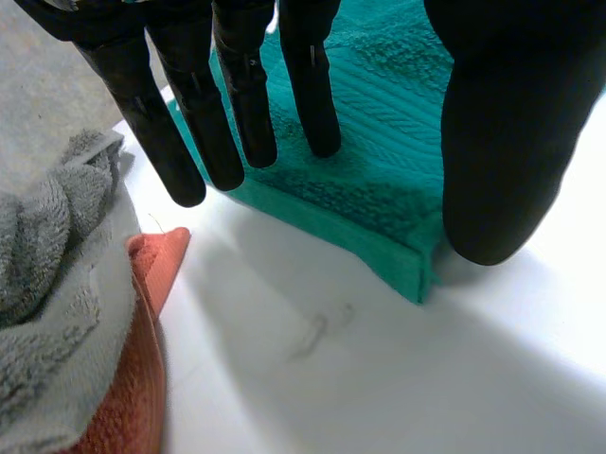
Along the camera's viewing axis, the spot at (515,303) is 3.8 in out.
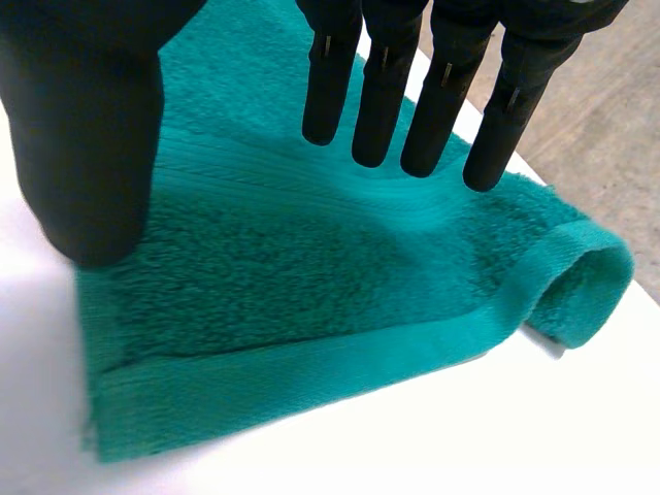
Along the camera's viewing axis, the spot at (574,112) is 24.4 in out.
